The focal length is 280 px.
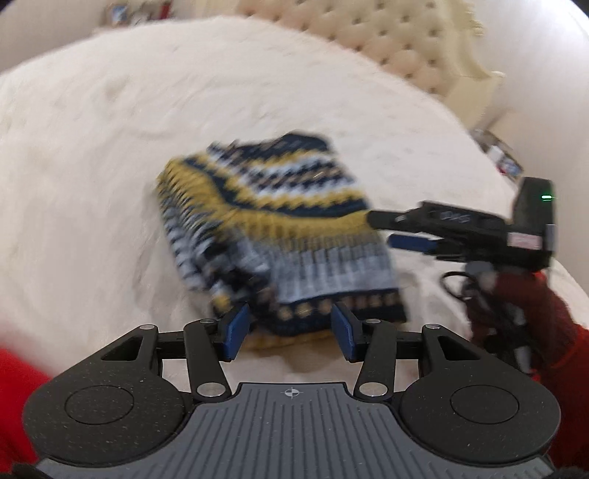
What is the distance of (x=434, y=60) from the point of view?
40.33 inches

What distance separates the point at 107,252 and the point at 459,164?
840mm

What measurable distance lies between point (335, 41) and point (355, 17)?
0.587ft

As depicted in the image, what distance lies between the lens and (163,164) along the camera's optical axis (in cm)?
28.7

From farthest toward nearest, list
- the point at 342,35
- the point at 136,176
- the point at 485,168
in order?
the point at 342,35
the point at 485,168
the point at 136,176

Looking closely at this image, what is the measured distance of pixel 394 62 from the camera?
1.10 metres

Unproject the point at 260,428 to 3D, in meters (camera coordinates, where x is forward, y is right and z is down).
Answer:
(0.049, -0.007, 0.038)

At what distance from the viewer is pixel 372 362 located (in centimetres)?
7.3

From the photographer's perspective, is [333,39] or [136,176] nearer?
[136,176]

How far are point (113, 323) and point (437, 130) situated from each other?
3.333 feet

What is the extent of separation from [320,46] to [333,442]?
1.26 metres

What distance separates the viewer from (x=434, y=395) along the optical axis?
54 mm

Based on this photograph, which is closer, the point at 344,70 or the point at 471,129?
the point at 344,70

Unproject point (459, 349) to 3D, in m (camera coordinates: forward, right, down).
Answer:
(0.077, 0.057, 0.034)

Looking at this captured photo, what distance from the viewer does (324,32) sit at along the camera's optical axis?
1070 mm

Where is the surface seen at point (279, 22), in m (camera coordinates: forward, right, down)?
(1.060, -0.066, -1.177)

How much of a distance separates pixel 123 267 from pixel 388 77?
48.58 inches

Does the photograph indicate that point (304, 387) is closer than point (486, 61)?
Yes

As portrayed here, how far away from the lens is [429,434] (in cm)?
4.2

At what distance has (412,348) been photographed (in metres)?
0.09

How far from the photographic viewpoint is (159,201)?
0.826 feet

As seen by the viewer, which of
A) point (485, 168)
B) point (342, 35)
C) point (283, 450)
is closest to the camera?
point (283, 450)
